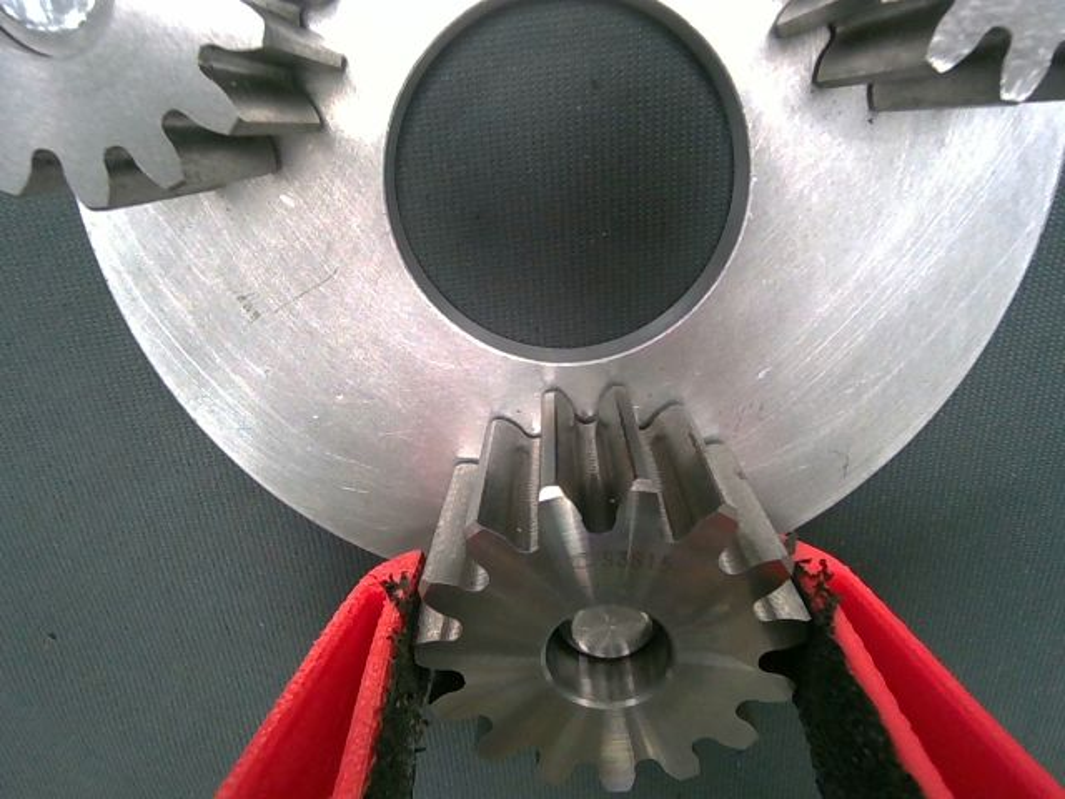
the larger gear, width 4.7cm
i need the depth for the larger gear 8.5cm
